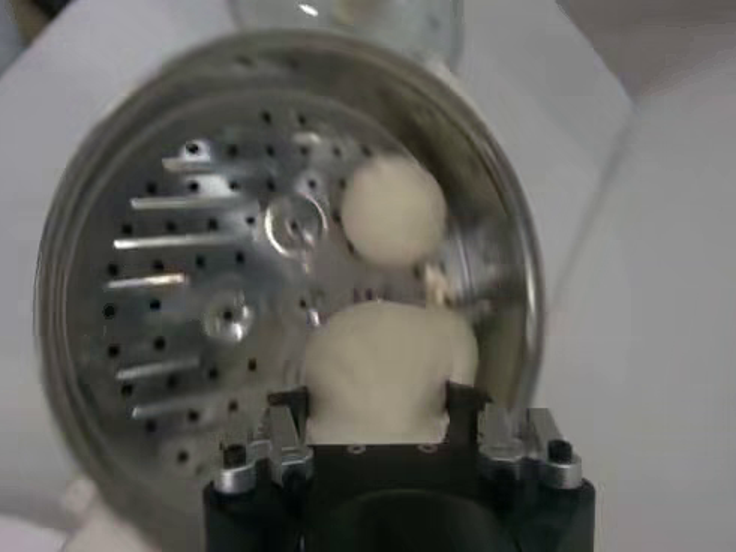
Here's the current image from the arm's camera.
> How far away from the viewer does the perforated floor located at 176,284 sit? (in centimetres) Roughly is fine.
30 cm
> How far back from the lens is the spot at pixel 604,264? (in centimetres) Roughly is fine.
63 cm
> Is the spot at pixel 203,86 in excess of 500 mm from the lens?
no
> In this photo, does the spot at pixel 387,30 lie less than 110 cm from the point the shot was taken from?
yes
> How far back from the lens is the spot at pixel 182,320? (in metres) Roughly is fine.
0.30 m
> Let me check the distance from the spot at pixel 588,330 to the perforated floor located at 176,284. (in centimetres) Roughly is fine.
48 cm
